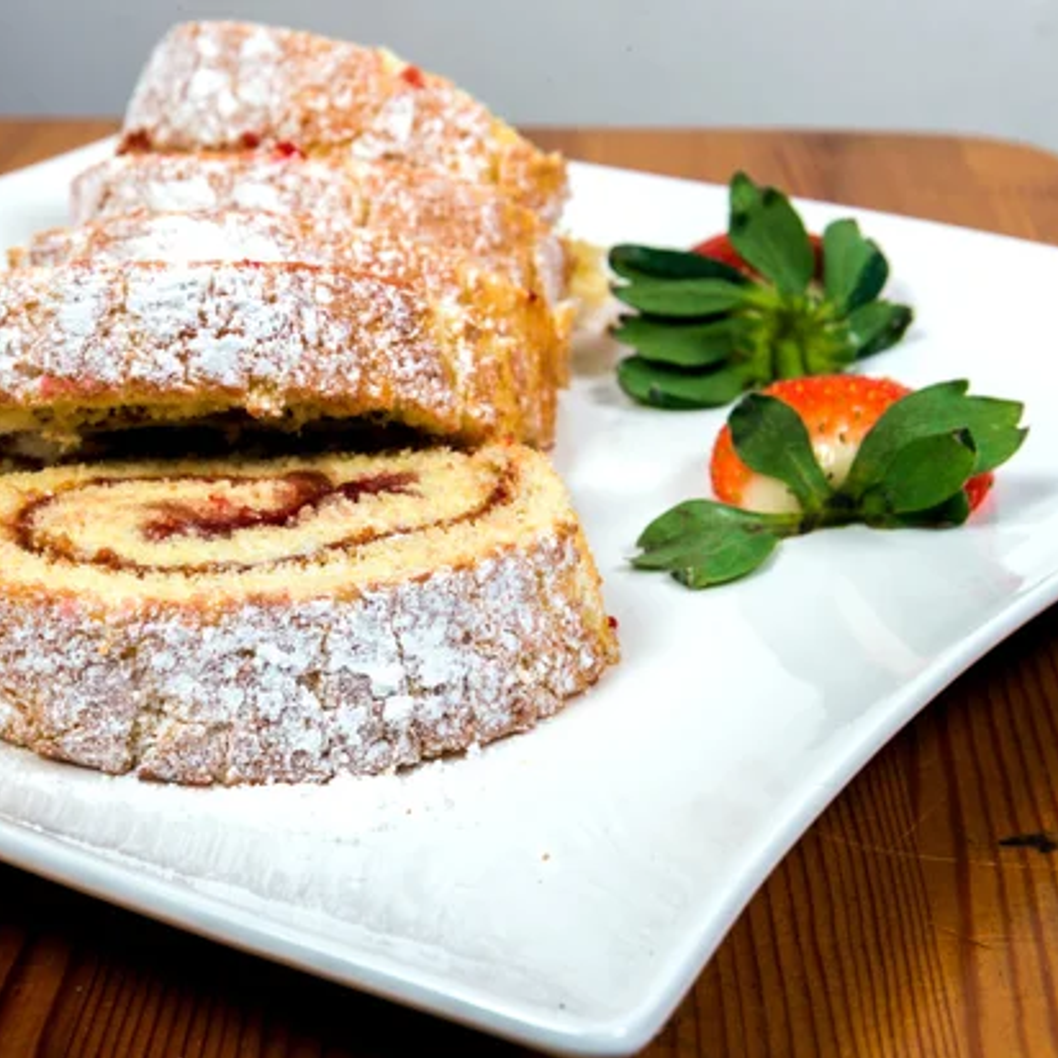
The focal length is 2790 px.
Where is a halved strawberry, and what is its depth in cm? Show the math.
Location: (828, 440)
Edges: (712, 471), (907, 394)
Size in pixels = sqrt((907 - 712)**2 + (471 - 394)**2) = 210 px
True size ~ 2.8 cm
Depth = focal length * true size / size in pixels = 2790 * 2.8 / 210 = 37.2 cm
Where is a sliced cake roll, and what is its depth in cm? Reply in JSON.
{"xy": [260, 612], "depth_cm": 30.7}
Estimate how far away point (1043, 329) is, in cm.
42.4
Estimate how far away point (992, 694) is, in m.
0.339
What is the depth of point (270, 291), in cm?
34.4
